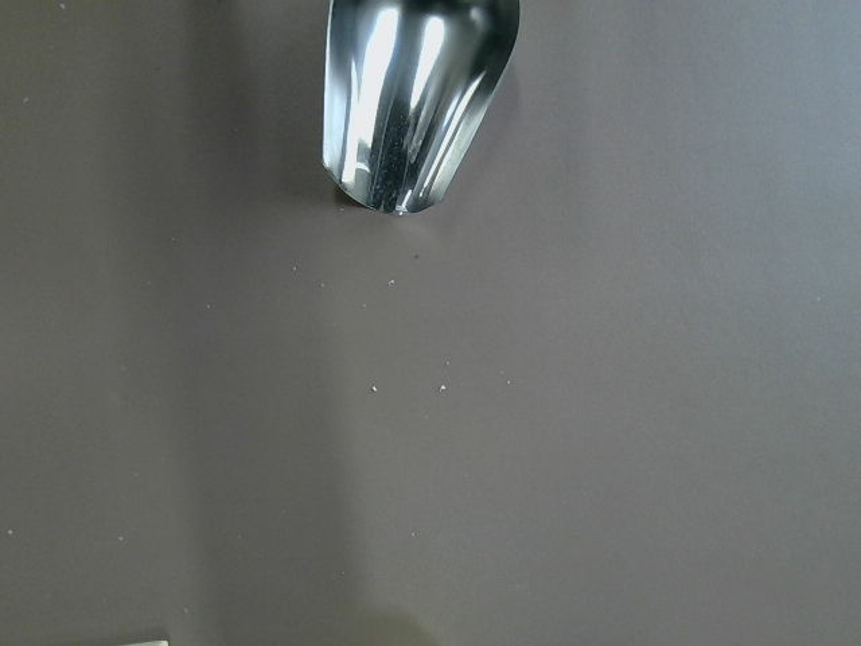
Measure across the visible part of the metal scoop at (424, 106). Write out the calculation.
True span ≈ 8.7 cm
Edges: (323, 105), (487, 108)
Span in the image = √((487 - 323)² + (108 - 105)²) = 164 px
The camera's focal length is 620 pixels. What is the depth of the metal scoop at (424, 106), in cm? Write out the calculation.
Distance = focal length × true span / span in the image = 620 × 8.7 / 164 = 32.9 cm
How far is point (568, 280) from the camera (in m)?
0.36
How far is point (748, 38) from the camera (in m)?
0.35
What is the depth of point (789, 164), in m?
0.35
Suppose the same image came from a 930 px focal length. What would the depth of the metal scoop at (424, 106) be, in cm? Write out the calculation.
Distance = focal length × true span / span in the image = 930 × 8.7 / 164 = 49.3 cm
